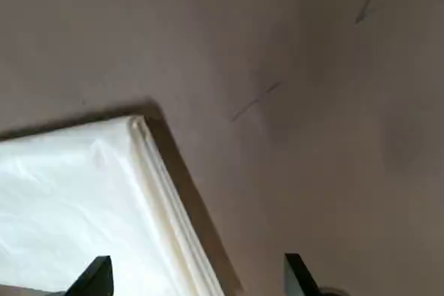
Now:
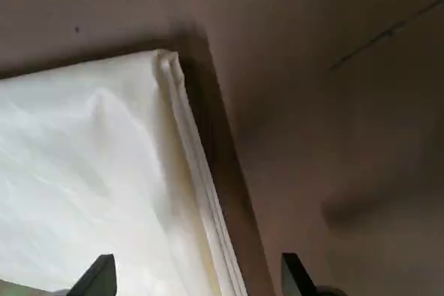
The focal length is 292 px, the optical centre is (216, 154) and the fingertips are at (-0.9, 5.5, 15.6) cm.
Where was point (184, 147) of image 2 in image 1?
[152, 172]
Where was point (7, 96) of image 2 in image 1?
[39, 145]
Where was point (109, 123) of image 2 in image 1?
[105, 159]
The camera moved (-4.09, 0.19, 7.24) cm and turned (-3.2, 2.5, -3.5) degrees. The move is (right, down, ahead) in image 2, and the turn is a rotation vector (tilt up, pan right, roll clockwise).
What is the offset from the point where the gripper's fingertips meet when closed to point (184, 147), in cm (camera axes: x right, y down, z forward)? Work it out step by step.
Match in image 1: (152, 172)
Lens distortion: small
Corrected for the turn = (152, 172) rotated by (3.2, -2.5, 3.5) degrees = (138, 151)
Shift in x = 138 - 184 = -46 px
Pixels from centre = 138 - 216 = -78 px
Depth = (focal length * move right - pixels from centre * move ahead) / shift = (292 * (-4.09) - (-78) * 7.24) / (-46) = (-1194.28 - (-564.72)) / (-46) = -629.56 / (-46) = 13.7 cm
Right of the camera = (x - centre x) * depth / focal length = (184 - 216) * 13.7 / 292 = -1.5 cm
Down from the camera = (y - centre y) * depth / focal length = (147 - 154) * 13.7 / 292 = -0.3 cm
From the fingertips = (right, down, depth) - fingertips = (-1.5, -0.3, 13.7) - (-0.9, 5.5, 15.6) = (-0.6, -5.8, -1.9) cm
Would the fingertips close on that exact spot? no
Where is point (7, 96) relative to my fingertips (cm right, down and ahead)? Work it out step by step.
Match in image 1: (39, 145)
Lens distortion: small
Corrected for the turn = (39, 145) rotated by (3.2, -2.5, 3.5) degrees = (22, 117)
Shift in y = 117 - 96 = 21 px
Pixels from centre = 117 - 154 = -37 px
Depth = (focal length * move down - pixels from centre * move ahead) / shift = (292 * 0.19 - (-37) * 7.24) / 21 = (55.48 - (-267.88)) / 21 = 323.36 / 21 = 15.4 cm
Right of the camera: about -11.2 cm
Down from the camera: about -3.1 cm
From the fingertips = (right, down, depth) - fingertips = (-11.2, -3.1, 15.4) - (-0.9, 5.5, 15.6) = (-10.3, -8.6, -0.2) cm
Would the fingertips close on that exact spot? no
